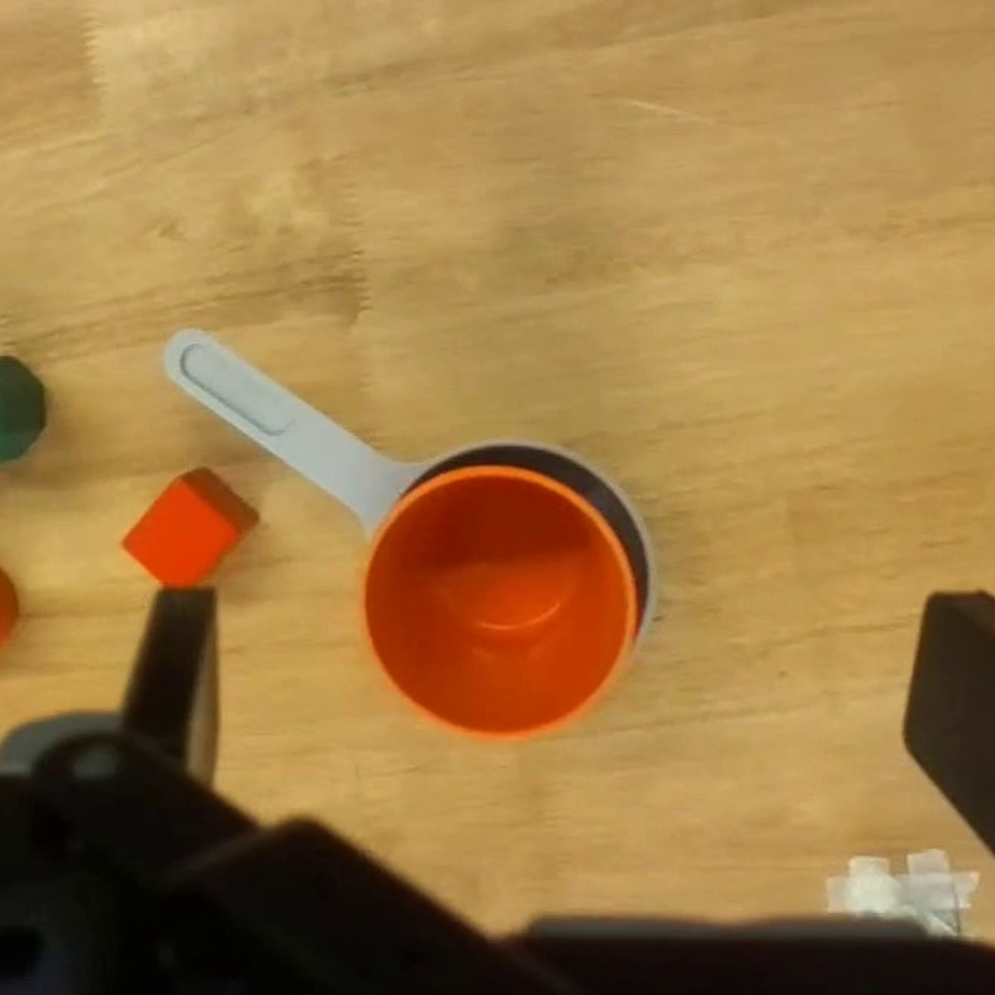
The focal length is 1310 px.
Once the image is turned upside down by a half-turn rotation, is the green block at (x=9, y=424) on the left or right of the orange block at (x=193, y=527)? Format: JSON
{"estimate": "right"}
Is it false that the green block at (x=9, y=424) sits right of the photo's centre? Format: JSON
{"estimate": "yes"}
